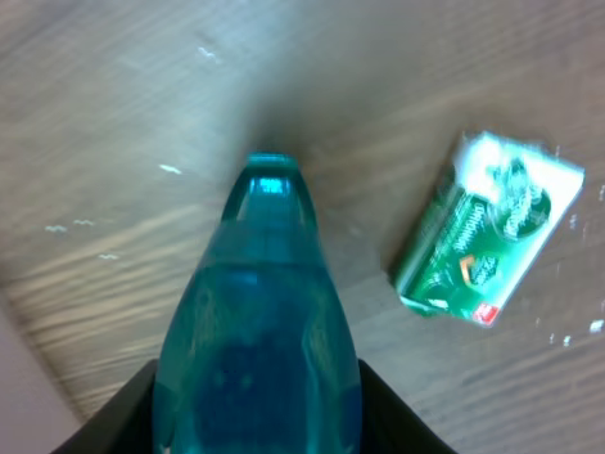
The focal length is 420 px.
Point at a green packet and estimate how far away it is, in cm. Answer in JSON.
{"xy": [506, 192], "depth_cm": 19.2}
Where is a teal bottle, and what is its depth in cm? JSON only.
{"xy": [258, 396], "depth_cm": 6.1}
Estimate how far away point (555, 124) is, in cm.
20.8
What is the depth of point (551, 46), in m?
0.197
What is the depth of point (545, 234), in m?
0.199
